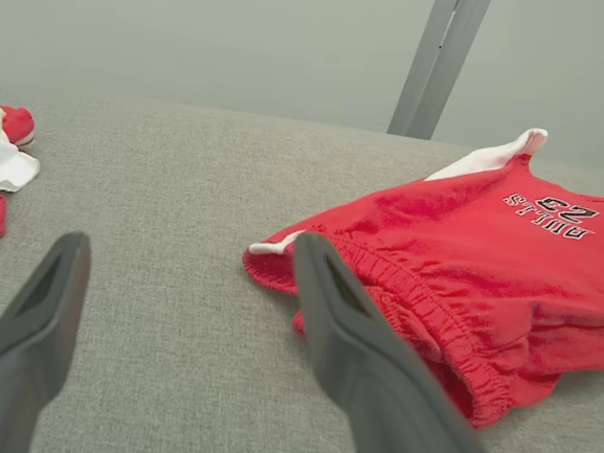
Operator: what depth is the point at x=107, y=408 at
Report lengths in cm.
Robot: 20.6
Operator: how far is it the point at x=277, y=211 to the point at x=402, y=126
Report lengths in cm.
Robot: 56.8
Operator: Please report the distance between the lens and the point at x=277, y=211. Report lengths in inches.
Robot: 13.7
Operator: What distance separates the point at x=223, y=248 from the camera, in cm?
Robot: 30.5
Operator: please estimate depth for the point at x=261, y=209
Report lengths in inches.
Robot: 13.6
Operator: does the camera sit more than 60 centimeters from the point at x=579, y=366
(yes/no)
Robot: no
